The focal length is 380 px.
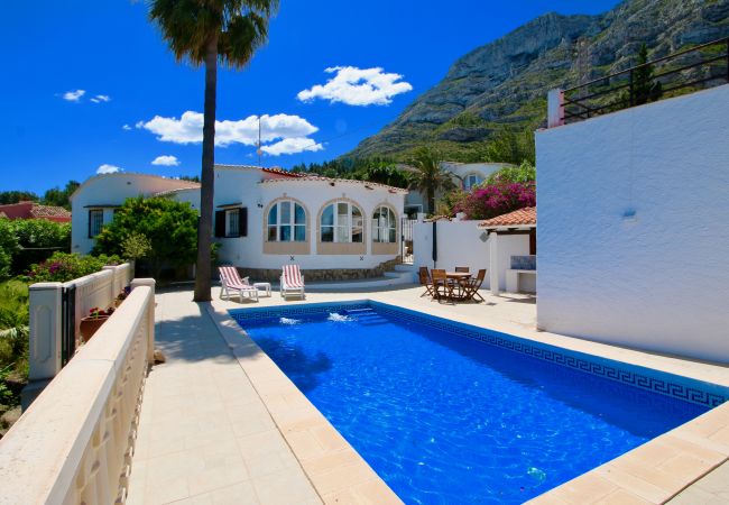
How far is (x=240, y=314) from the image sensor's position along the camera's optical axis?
11.9 meters

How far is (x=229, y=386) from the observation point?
5648 millimetres

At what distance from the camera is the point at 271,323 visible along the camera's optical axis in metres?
11.7

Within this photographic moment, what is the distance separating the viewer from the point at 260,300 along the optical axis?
1380 cm

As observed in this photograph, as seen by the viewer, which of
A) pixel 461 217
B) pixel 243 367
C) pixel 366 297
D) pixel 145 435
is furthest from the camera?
pixel 461 217

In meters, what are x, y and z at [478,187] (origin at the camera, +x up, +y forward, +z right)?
(3.72, 21.73, 6.56)

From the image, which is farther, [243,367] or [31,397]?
[243,367]

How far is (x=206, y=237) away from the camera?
43.7ft

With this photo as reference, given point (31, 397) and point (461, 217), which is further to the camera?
point (461, 217)

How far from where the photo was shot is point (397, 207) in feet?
73.3

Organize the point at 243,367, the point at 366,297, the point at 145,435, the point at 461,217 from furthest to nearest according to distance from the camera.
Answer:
the point at 461,217
the point at 366,297
the point at 243,367
the point at 145,435

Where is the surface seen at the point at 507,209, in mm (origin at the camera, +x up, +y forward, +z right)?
(2152, 18797, 7126)

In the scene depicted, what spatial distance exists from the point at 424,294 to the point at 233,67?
36.8ft

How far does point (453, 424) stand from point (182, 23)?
1392 centimetres

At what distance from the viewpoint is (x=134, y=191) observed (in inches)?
931

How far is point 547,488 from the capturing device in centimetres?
395

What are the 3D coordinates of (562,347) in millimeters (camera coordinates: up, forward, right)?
(-1924, 7656, 4018)

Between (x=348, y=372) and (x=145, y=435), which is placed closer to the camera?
(x=145, y=435)

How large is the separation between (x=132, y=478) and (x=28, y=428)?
2.69 metres

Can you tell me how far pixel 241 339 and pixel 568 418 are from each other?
635 centimetres

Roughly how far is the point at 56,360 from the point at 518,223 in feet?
43.5

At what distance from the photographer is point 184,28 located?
12398 mm

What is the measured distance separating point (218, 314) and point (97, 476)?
9.63 meters
